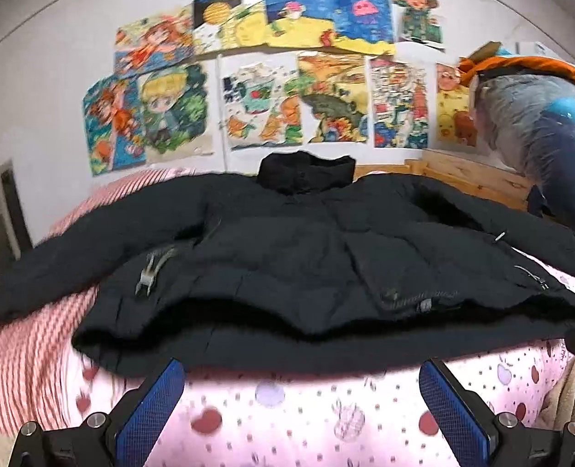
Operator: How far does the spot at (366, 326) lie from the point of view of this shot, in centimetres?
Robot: 16.5cm
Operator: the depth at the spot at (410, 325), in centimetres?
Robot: 16.9cm
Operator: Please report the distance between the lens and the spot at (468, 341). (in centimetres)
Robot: 16.4cm
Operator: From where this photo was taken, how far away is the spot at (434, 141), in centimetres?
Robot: 105.3cm
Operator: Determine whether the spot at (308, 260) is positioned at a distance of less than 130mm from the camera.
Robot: No
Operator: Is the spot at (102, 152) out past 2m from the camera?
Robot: No
